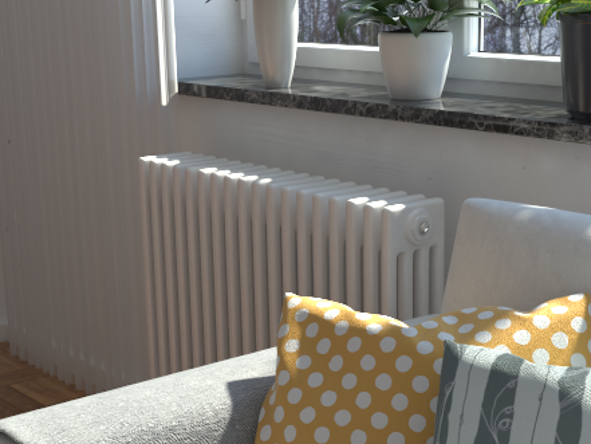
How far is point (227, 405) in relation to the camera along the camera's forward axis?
1.65 metres

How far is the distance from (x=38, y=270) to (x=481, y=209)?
2088mm

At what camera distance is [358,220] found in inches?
86.8

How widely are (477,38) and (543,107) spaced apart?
35cm

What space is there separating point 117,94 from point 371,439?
175 centimetres

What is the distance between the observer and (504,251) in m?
1.74

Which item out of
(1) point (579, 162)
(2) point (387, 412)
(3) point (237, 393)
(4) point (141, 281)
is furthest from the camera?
(4) point (141, 281)

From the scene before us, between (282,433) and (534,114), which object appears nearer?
(282,433)

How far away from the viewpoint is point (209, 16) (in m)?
3.07

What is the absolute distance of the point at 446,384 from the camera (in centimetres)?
144

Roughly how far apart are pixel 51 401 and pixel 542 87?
1.79 meters

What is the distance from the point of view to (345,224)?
225 centimetres

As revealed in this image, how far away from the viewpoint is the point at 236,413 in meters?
1.65

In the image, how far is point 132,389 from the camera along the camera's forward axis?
170cm

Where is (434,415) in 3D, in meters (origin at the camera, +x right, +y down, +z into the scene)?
(0.18, 0.25, 1.52)

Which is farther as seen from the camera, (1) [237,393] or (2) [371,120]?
(2) [371,120]

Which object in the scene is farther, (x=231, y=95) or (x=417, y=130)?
(x=231, y=95)

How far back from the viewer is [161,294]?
279 centimetres

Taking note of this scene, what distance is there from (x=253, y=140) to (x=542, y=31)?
0.74 meters

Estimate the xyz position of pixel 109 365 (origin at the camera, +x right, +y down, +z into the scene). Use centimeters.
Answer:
(-52, 40, 334)

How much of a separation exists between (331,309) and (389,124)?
2.70 ft

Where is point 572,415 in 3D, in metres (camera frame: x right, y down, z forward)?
(0.31, 0.22, 1.32)

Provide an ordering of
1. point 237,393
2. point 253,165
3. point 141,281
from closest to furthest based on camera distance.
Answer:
1. point 237,393
2. point 253,165
3. point 141,281
